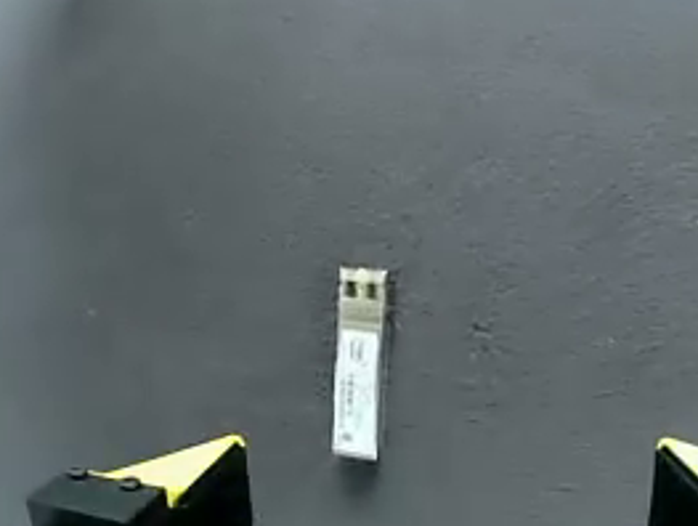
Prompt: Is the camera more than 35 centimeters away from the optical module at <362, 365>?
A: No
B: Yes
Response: A: No

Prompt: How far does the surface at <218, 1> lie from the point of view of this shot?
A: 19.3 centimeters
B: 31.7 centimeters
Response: A: 19.3 centimeters

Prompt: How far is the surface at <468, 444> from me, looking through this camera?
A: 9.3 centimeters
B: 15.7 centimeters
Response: B: 15.7 centimeters

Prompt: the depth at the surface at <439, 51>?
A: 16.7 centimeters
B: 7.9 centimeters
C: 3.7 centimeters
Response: A: 16.7 centimeters

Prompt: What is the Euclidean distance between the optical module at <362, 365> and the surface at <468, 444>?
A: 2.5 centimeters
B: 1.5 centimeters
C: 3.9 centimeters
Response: C: 3.9 centimeters

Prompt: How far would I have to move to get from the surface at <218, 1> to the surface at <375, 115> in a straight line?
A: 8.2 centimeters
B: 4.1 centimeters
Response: A: 8.2 centimeters

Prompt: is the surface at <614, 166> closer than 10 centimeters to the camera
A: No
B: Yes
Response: A: No

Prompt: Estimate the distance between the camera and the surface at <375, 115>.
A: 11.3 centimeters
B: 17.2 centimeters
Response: B: 17.2 centimeters

